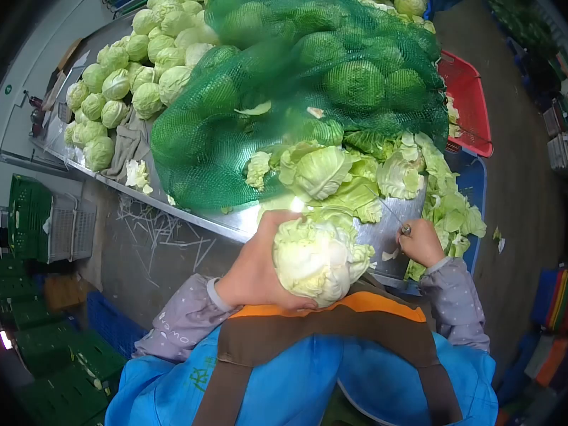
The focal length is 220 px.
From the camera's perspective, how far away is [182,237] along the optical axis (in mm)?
1422

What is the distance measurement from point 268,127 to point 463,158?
894mm

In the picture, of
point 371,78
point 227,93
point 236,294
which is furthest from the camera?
point 227,93

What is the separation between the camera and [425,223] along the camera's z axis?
0.323 meters

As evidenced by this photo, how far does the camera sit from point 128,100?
23.04 inches

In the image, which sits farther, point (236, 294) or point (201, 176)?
point (201, 176)

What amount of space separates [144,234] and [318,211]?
60.32 inches

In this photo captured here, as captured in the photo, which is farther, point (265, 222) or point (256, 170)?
point (256, 170)

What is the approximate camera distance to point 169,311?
228 mm

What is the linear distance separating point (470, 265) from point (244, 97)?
100.2 centimetres

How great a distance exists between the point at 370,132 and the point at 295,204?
24.7 cm

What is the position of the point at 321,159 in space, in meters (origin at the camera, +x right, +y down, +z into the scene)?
(0.074, -0.106, 0.423)

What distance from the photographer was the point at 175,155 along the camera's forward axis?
0.421m

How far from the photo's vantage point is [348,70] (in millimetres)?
382

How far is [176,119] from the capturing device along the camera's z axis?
39.9cm

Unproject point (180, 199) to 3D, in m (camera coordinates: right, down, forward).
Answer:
(-0.251, -0.032, 0.489)

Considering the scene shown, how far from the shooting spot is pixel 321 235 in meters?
0.238

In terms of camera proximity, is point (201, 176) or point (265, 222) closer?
point (265, 222)

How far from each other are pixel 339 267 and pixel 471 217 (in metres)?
0.810

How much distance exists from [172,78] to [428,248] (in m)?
0.709

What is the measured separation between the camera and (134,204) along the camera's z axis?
150.1 cm

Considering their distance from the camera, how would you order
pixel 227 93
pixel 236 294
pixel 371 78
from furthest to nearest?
pixel 227 93
pixel 371 78
pixel 236 294

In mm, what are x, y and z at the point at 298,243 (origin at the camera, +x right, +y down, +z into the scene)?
(16, 33, 237)
